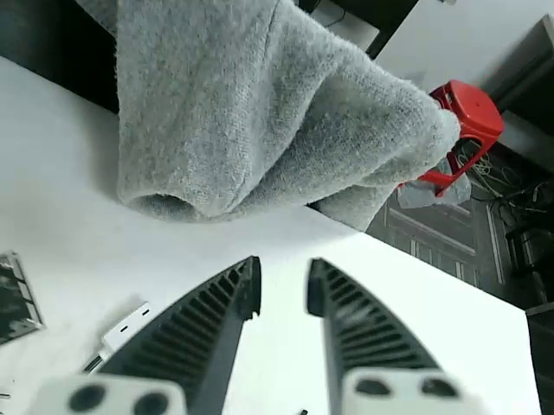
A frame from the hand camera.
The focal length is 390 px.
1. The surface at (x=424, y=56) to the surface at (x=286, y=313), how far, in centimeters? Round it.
about 163cm
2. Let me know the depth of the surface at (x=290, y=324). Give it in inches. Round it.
about 17in
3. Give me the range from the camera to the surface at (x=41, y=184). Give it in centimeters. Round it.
about 40cm
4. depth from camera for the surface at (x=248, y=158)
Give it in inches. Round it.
about 11in
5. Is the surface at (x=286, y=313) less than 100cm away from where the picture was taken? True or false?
true
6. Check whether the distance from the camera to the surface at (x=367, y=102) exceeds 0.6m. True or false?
false
